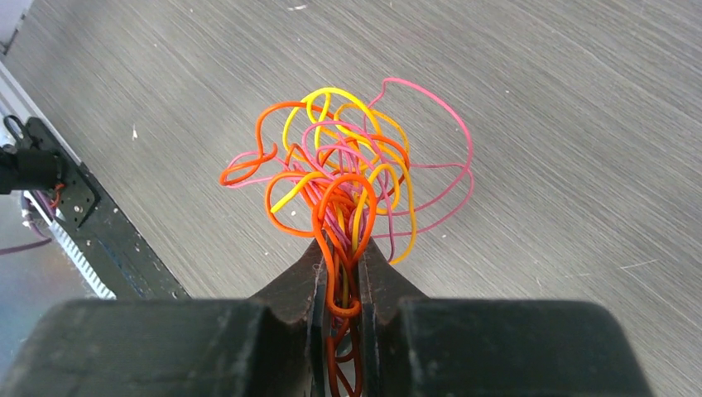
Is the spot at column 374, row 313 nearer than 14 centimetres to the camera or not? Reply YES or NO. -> YES
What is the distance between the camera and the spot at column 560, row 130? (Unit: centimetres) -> 32.9 centimetres
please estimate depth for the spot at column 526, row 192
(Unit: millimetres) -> 340 millimetres
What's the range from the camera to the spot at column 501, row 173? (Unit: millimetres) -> 347 millimetres
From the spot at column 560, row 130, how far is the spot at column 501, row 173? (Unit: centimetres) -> 6.4 centimetres
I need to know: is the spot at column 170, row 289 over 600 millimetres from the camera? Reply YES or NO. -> NO
